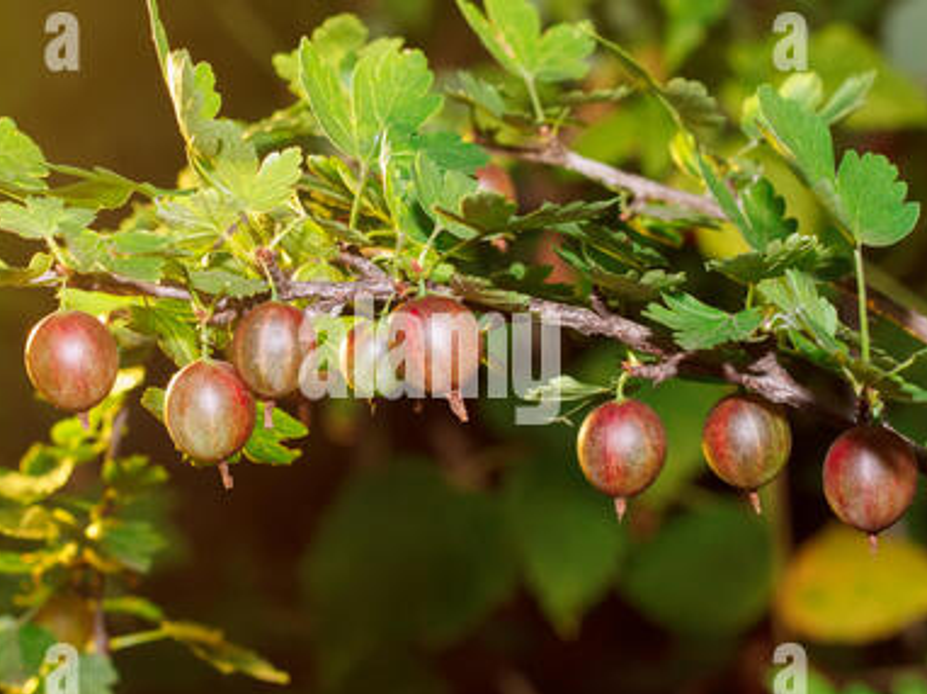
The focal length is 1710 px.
Query: Estimate depth: the ripe gooseberry at x=869, y=479.
Result: 322 mm
Query: How far is the serrated leaf at x=370, y=98 from where the picture was taken?
Result: 326 mm
Query: What distance separates the point at x=379, y=156 from the camera?
Result: 327 mm
Query: From the viewpoint of this shot, is the point at x=425, y=258 under 540 mm away?
Result: yes
